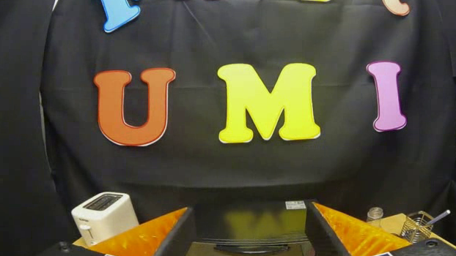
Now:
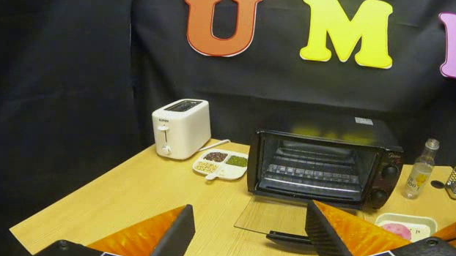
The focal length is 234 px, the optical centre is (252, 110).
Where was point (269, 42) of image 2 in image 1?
[185, 127]
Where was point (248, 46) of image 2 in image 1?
[163, 133]
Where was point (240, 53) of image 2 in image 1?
[155, 141]
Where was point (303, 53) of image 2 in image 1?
[223, 136]
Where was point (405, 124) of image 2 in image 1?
[343, 190]
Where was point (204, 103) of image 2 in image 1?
[124, 197]
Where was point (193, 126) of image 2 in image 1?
[116, 223]
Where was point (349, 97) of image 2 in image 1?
[278, 175]
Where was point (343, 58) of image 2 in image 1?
[266, 135]
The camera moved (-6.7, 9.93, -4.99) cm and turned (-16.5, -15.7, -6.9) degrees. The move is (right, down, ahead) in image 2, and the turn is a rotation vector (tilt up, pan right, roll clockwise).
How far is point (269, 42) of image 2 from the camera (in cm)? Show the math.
Same point in image 1: (185, 127)
Lens distortion: too large to triangulate
Depth by eye ≈ 78.0 cm
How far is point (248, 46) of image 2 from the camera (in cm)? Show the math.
Same point in image 1: (163, 133)
Lens distortion: too large to triangulate
Depth by eye ≈ 79.9 cm
